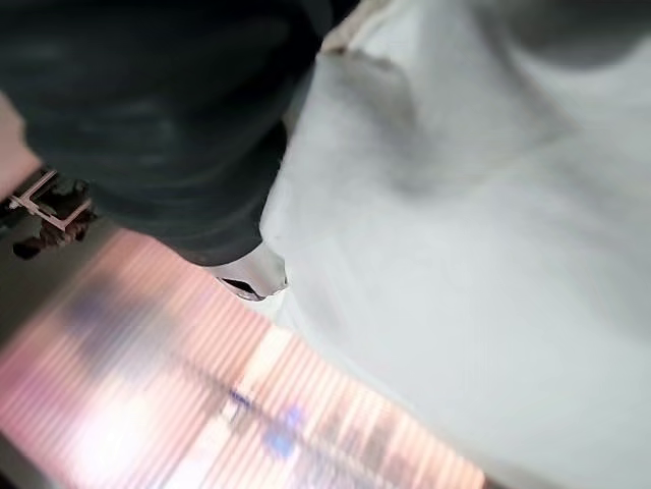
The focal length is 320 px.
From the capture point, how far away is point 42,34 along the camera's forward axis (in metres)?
0.09

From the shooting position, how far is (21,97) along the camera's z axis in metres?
0.11

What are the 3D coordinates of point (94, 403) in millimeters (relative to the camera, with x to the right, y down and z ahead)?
(-834, 554, 1247)

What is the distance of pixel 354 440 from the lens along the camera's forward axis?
1.14m

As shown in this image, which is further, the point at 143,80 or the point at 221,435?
the point at 221,435

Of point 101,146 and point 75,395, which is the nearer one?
point 101,146

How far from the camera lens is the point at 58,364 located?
1307 millimetres

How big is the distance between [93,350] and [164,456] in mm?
514

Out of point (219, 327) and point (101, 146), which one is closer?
point (101, 146)

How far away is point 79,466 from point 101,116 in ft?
5.06

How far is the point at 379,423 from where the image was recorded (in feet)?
3.79

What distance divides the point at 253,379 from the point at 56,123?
123.1 centimetres

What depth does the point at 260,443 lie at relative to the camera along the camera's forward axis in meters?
1.16

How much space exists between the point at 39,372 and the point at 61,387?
127 mm

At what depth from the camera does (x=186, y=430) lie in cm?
119.3

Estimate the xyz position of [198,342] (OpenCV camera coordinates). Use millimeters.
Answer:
(-446, 331, 1293)

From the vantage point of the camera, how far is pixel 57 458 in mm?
1195

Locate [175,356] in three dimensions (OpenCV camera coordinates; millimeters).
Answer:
(-535, 380, 1282)

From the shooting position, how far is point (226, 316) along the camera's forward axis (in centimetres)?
131.9

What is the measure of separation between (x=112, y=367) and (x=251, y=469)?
0.68 meters

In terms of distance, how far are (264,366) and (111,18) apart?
49.39 inches
